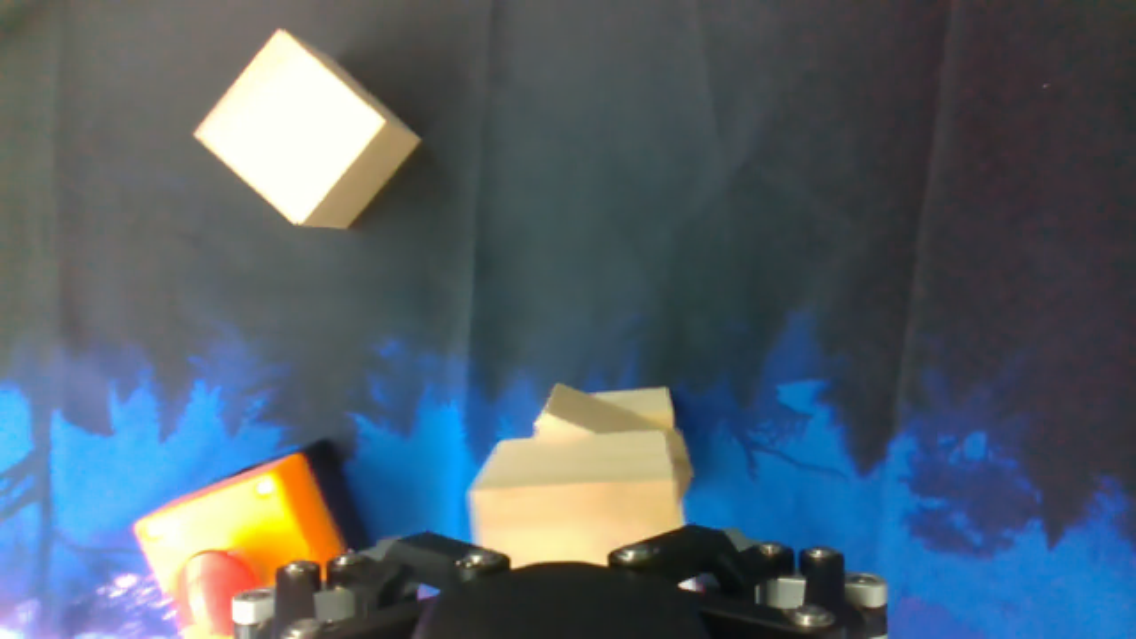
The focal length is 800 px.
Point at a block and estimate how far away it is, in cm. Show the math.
Pixel: (297, 130)
Edges: (238, 77), (375, 196)
Span in pixels = √((375 − 238)² + (196 − 77)²) = 181 px
Physical span ≈ 8.1 cm
Depth = focal length × physical span ÷ span in pixels = 800 × 8.1 ÷ 181 = 35.8 cm
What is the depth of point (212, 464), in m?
0.429
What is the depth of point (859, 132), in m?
0.387
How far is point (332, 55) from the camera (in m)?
0.403
